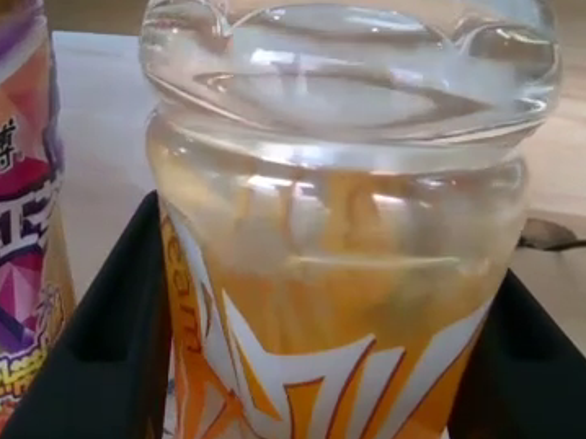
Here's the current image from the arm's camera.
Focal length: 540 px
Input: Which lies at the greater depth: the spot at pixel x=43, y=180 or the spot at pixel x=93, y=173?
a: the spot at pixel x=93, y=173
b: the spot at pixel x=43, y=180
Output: a: the spot at pixel x=93, y=173
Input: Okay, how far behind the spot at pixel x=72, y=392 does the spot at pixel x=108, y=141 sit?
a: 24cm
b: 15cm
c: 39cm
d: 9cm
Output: b: 15cm
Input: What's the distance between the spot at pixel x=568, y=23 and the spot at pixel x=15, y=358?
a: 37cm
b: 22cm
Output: a: 37cm
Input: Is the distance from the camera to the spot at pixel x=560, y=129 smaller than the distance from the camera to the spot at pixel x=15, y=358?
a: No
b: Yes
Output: a: No
